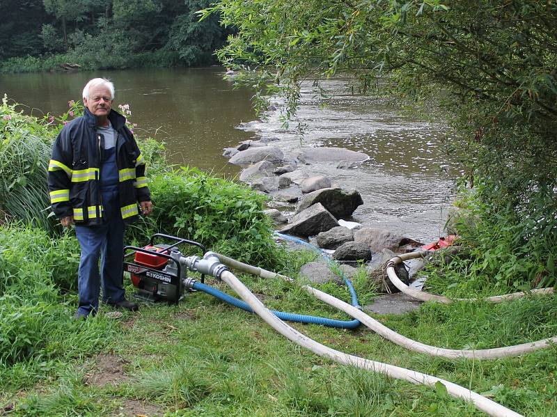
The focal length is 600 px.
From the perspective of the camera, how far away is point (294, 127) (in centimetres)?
1991

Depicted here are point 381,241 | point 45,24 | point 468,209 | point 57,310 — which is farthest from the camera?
point 45,24

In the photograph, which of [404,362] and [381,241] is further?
[381,241]

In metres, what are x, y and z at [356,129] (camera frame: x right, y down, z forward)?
(2.38, -2.42, 18.42)

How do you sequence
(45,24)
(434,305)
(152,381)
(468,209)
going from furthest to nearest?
(45,24), (468,209), (434,305), (152,381)

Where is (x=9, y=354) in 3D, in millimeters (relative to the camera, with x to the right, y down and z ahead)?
(-1713, 931, 3818)

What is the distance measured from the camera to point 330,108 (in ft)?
72.9

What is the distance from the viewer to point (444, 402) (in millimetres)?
3420

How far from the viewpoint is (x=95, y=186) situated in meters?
4.58

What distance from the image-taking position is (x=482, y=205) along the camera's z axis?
20.5ft

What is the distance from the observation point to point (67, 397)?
3.42m

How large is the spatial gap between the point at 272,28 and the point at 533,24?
1858 millimetres

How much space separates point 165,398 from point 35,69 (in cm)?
4782

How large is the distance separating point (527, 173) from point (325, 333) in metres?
2.19

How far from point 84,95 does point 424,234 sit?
20.0ft

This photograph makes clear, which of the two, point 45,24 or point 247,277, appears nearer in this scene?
point 247,277

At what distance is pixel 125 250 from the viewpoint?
232 inches

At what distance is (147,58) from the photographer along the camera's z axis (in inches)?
1937

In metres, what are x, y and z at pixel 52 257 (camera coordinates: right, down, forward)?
(-1.94, 0.42, 5.14)

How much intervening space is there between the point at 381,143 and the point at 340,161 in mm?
2323

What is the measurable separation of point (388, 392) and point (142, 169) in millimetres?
2735

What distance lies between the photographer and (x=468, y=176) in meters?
6.08

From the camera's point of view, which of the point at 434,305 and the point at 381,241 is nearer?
the point at 434,305
